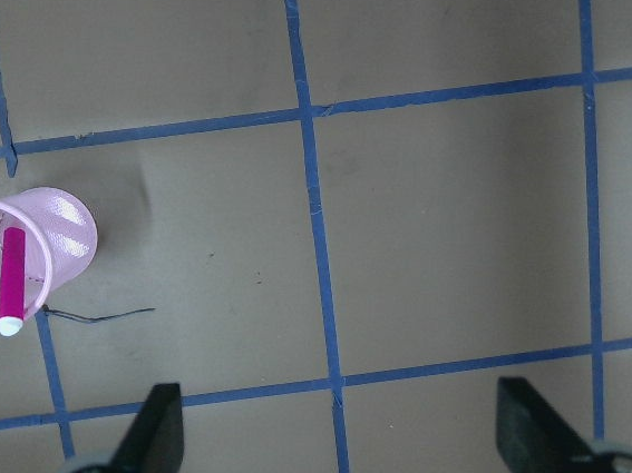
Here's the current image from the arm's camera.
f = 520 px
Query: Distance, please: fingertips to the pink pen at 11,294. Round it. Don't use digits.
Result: twenty-eight centimetres
